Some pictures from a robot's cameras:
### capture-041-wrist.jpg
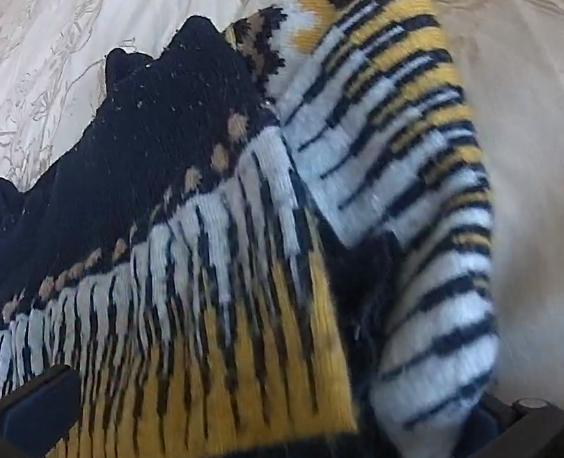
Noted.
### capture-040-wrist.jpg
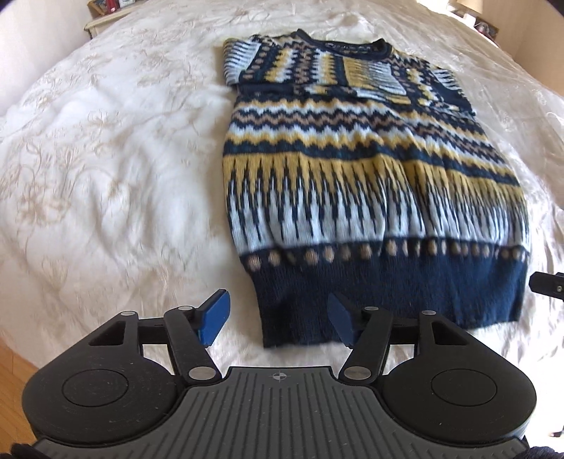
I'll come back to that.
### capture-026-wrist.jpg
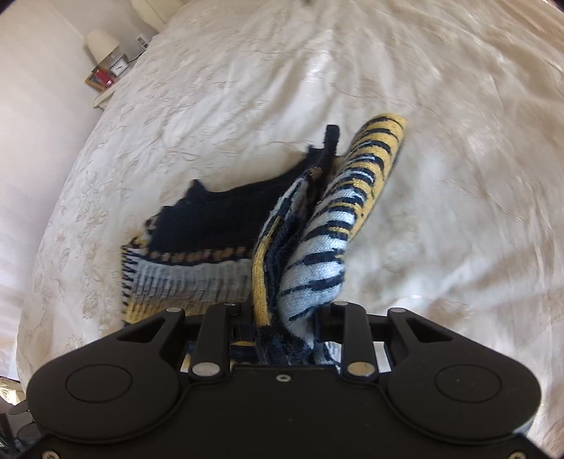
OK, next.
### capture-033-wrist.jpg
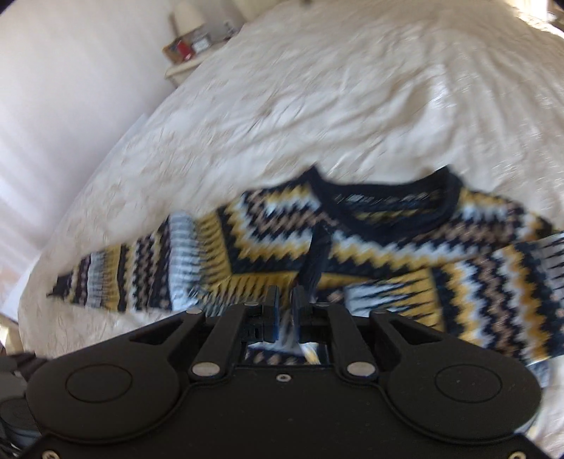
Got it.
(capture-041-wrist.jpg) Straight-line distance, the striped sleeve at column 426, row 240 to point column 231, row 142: 78 mm.
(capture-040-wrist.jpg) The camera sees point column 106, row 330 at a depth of 75 mm.
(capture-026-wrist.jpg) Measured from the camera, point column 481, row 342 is 161 mm away.
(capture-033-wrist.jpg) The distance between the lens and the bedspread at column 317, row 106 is 435 mm.
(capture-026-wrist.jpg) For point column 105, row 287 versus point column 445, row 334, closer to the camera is point column 445, row 334.
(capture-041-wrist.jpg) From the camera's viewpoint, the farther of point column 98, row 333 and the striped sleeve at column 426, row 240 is point column 98, row 333.
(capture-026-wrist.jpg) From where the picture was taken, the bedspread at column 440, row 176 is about 223 mm away.
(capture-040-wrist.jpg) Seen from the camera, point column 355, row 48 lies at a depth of 353 mm.
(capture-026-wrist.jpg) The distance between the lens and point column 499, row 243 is 179 mm.
